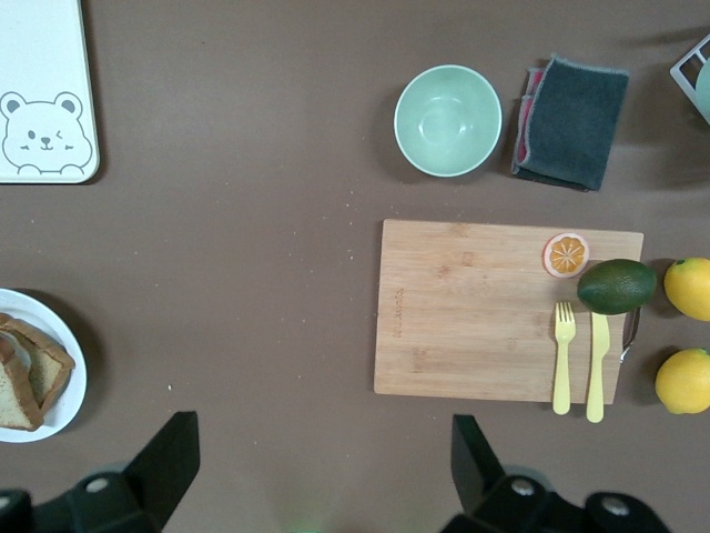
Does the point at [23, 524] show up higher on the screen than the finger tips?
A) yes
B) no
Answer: B
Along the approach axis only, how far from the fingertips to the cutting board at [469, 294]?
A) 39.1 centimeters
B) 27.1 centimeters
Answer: A
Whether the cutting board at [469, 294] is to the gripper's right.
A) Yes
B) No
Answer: A
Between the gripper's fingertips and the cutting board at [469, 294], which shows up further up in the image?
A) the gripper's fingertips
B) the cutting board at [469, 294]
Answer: B
